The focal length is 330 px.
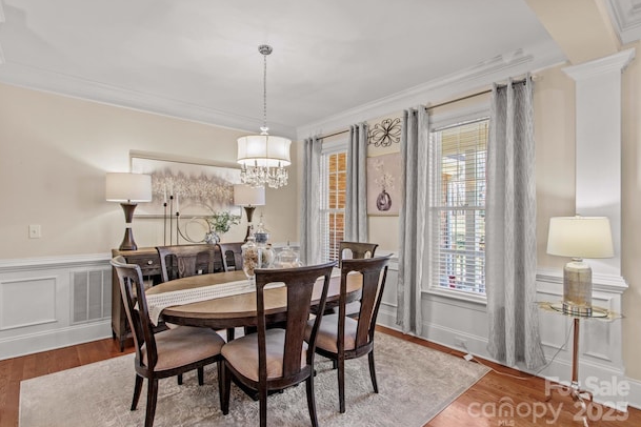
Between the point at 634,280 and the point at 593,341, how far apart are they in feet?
1.71

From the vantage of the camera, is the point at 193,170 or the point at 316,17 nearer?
the point at 316,17

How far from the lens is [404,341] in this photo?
3.42m

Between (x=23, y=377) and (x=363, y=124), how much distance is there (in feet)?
13.4

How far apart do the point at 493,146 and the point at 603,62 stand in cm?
88

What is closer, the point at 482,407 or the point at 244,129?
the point at 482,407

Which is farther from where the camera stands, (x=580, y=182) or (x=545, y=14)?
(x=580, y=182)

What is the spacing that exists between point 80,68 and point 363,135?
117 inches

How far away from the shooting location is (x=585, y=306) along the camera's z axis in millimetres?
2176

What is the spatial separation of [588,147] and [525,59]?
0.90 metres

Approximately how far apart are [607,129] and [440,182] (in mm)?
1377

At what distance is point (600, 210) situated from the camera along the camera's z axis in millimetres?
2415

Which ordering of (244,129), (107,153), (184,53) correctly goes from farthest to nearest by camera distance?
(244,129) → (107,153) → (184,53)

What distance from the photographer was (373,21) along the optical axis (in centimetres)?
234

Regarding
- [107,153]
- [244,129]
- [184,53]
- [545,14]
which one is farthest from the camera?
[244,129]

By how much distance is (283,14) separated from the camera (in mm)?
2236

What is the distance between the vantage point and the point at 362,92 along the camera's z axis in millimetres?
3695

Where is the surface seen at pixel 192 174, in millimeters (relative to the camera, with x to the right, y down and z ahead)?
(-1590, -489, 4120)

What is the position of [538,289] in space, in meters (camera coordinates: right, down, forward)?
(1.79, 0.63, 2.77)

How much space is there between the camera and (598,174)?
2431mm

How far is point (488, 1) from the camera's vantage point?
7.00 feet

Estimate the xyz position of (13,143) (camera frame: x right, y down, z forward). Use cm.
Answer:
(-285, -65, 306)

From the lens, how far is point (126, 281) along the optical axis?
1.98m
